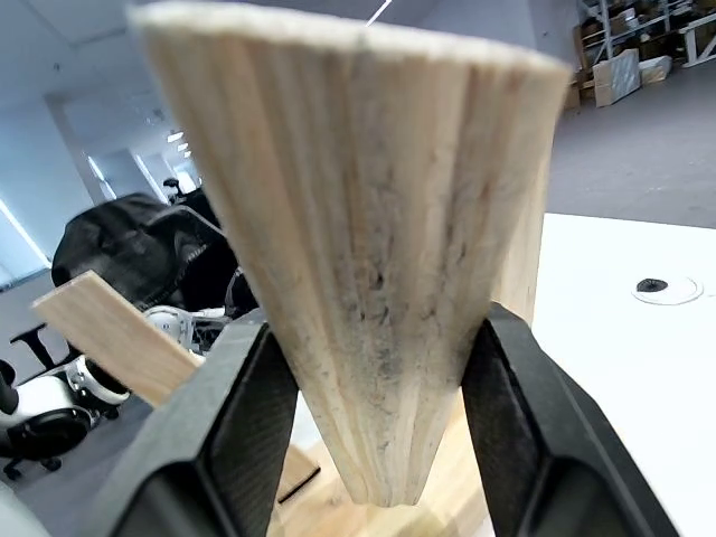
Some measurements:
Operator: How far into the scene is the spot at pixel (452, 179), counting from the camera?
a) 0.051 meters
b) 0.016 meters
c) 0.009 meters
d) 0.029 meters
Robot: a
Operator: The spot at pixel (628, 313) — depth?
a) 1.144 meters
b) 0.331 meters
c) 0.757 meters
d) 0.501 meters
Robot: b
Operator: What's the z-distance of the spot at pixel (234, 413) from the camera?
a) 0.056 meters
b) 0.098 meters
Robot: a
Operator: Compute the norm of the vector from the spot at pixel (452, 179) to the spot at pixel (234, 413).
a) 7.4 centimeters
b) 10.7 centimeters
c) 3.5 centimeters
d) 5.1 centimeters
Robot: d
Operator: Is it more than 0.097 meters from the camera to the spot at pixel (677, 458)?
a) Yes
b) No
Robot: a
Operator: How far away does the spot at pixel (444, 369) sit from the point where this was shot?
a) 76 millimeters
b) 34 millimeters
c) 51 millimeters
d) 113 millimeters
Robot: a
